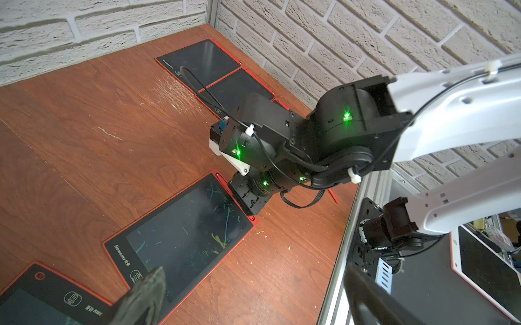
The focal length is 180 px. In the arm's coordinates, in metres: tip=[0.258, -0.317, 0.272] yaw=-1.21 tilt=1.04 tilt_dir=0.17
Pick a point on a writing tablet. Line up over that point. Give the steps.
Writing tablet: pixel (183, 233)
Where the gripper would land: (207, 281)
Offset right in the image ≈ -0.051 m
Offset up in the image ≈ 0.067 m
Image right, in the arm's axes = (cos(yaw), sin(yaw)) = (cos(-1.21), sin(-1.21)) = (0.353, -0.936)
Image up, in the arm's axes = (-sin(yaw), cos(yaw)) = (0.936, 0.353)
Move = offset right × image right + offset up × image up = -0.051 × (0.353, -0.936) + 0.067 × (0.936, 0.353) = (0.045, 0.071) m
New position = tip + move = (0.258, -0.317) + (0.045, 0.071) = (0.303, -0.246) m
Length of the move = √(0.045² + 0.071²) = 0.084 m
Lined up to begin with (within 0.02 m)? 0.084 ≥ 0.02, so no
